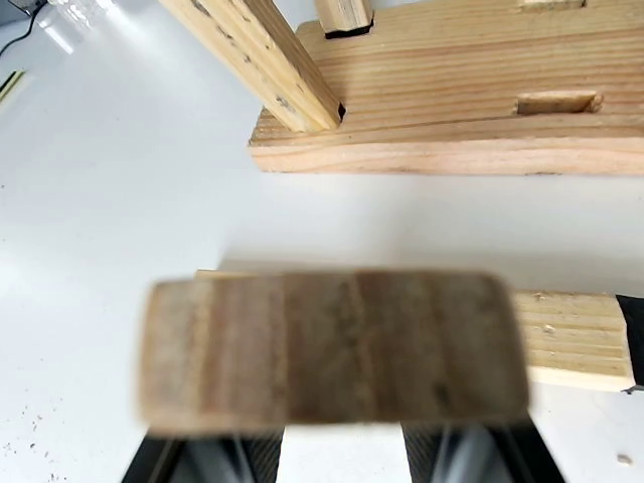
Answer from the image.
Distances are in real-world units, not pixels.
From the spot at pixel <346, 102> to the spot at pixel <426, 76> it is 2.1 inches.
From the lens, the spot at pixel <344, 310> is about 2.5 inches away.
Measured point to point, the spot at pixel <433, 148> and the spot at pixel <344, 310> are 6.1 inches apart.
Weighing the spot at pixel <502, 400> against the spot at pixel <433, 148> for camera distance, the nearer is the spot at pixel <502, 400>.
Along the camera's viewing axis, the spot at pixel <395, 18> is 9.5 inches out.
As far as I can tell, the spot at pixel <435, 81> is 7.9 inches from the camera.
Measured from the camera, the spot at pixel <426, 76> is 8.0 inches away.
In camera coordinates, the spot at pixel <346, 102> has a depth of 8.5 inches.
